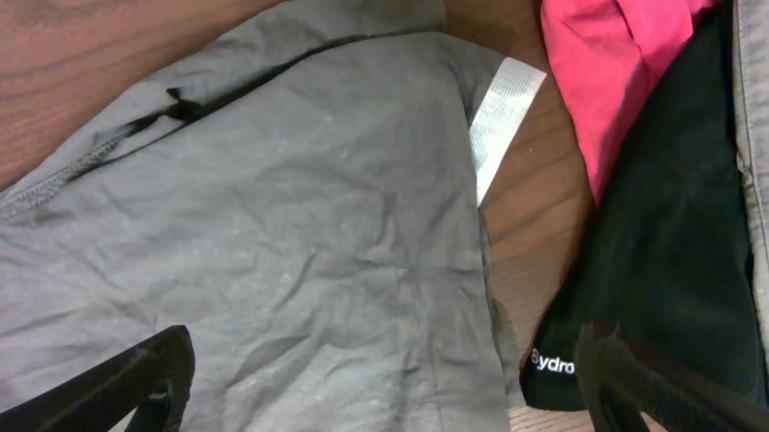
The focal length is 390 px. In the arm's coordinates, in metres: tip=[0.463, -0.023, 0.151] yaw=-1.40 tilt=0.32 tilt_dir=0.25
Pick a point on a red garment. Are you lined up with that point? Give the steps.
Red garment: pixel (615, 40)
Where the gripper would land: (388, 242)
Offset right in the image ≈ 0.132 m
Offset up in the image ≈ 0.124 m
Image right, in the arm's axes = (cos(yaw), sin(yaw)) = (cos(-1.40), sin(-1.40)) = (0.170, -0.985)
Image up, in the arm's axes = (-sin(yaw), cos(yaw)) = (0.985, 0.170)
Move = offset right × image right + offset up × image up = 0.132 × (0.170, -0.985) + 0.124 × (0.985, 0.170) = (0.145, -0.109) m
New position = tip + move = (0.463, -0.023) + (0.145, -0.109) = (0.608, -0.132) m
Length of the move = √(0.145² + (-0.109)²) = 0.181 m
Lined up (within 0.02 m)? 0.181 ≥ 0.02, so no
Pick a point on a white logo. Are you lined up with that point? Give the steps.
White logo: pixel (559, 366)
Where the gripper would land: (388, 242)
Offset right in the image ≈ 0.112 m
Offset up in the image ≈ -0.080 m
Image right, in the arm's axes = (cos(yaw), sin(yaw)) = (cos(-1.40), sin(-1.40)) = (0.170, -0.985)
Image up, in the arm's axes = (-sin(yaw), cos(yaw)) = (0.985, 0.170)
Move = offset right × image right + offset up × image up = 0.112 × (0.170, -0.985) + (-0.080) × (0.985, 0.170) = (-0.060, -0.124) m
New position = tip + move = (0.463, -0.023) + (-0.060, -0.124) = (0.403, -0.147) m
Length of the move = √((-0.060)² + (-0.124)²) = 0.138 m
Lined up (within 0.02 m)? 0.138 ≥ 0.02, so no
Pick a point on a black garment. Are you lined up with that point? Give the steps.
Black garment: pixel (657, 283)
Where the gripper would land: (388, 242)
Offset right in the image ≈ 0.167 m
Offset up in the image ≈ -0.022 m
Image right, in the arm's axes = (cos(yaw), sin(yaw)) = (cos(-1.40), sin(-1.40)) = (0.170, -0.985)
Image up, in the arm's axes = (-sin(yaw), cos(yaw)) = (0.985, 0.170)
Move = offset right × image right + offset up × image up = 0.167 × (0.170, -0.985) + (-0.022) × (0.985, 0.170) = (0.007, -0.168) m
New position = tip + move = (0.463, -0.023) + (0.007, -0.168) = (0.470, -0.191) m
Length of the move = √(0.007² + (-0.168)²) = 0.168 m
Lined up (within 0.02 m)? 0.168 ≥ 0.02, so no
